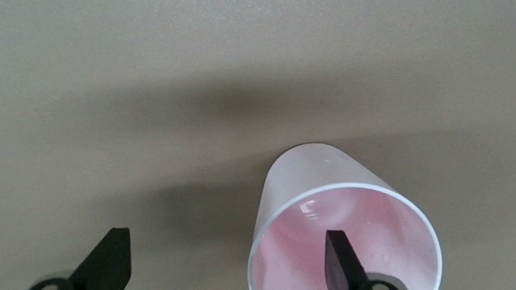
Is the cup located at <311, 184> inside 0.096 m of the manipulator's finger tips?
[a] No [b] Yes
[b] Yes
